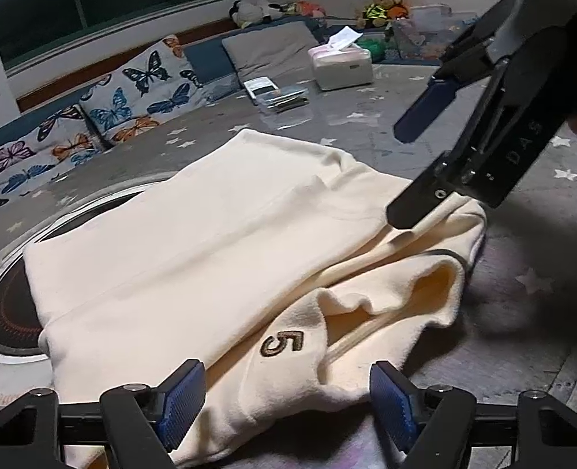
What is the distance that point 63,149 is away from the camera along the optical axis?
5.740 feet

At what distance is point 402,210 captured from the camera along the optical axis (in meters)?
0.208

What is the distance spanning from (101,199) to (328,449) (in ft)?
1.334

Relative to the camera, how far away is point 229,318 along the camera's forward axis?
202mm

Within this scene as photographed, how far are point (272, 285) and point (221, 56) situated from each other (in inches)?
93.53

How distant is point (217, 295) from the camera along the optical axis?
224mm

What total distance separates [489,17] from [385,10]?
2483mm

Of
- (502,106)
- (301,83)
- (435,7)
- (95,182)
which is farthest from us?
(435,7)

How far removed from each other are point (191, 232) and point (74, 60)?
2.546 meters

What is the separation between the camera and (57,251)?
14.11 inches

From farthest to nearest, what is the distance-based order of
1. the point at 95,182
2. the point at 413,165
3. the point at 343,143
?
the point at 95,182, the point at 343,143, the point at 413,165

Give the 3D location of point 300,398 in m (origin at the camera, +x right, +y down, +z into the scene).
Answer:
(0.005, 0.060, 0.150)

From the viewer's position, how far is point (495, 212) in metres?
0.265

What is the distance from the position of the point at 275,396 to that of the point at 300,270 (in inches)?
3.11

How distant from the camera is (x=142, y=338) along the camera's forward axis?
20.3 centimetres

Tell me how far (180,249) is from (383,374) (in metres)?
0.215

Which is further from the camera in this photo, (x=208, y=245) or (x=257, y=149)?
(x=257, y=149)

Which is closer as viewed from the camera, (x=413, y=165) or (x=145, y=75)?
(x=413, y=165)

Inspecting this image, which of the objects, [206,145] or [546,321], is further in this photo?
[206,145]

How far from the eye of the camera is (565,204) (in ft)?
0.834

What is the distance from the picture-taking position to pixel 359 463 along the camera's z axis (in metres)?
0.144

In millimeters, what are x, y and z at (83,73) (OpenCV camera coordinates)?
(-1182, -955, 2172)

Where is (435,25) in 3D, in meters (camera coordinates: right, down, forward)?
(0.768, -1.117, 1.981)
